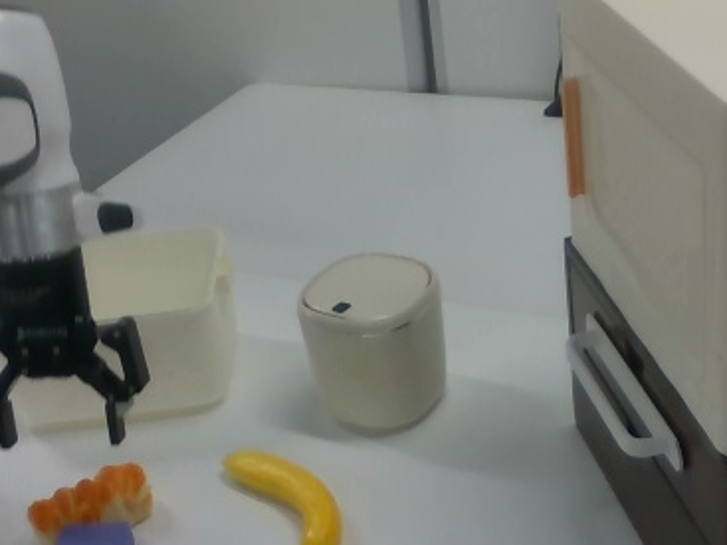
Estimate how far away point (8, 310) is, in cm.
93.1
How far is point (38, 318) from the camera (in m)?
0.93
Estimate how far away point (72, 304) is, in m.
0.94
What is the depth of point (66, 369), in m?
0.97
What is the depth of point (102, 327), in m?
0.96
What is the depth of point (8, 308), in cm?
93.0
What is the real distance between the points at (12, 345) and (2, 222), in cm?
11.4
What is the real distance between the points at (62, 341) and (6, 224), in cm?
11.0
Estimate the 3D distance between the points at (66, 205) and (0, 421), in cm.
19.7
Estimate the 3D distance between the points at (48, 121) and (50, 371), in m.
0.20
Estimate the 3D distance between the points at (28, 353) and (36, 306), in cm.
5.0
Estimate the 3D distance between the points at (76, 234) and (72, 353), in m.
0.10
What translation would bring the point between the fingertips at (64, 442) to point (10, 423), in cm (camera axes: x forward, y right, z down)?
0.0, -4.5, -1.7
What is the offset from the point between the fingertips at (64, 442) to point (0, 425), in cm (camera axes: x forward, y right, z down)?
-1.3, -4.9, -1.6
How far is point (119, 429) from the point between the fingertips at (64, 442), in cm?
5.3
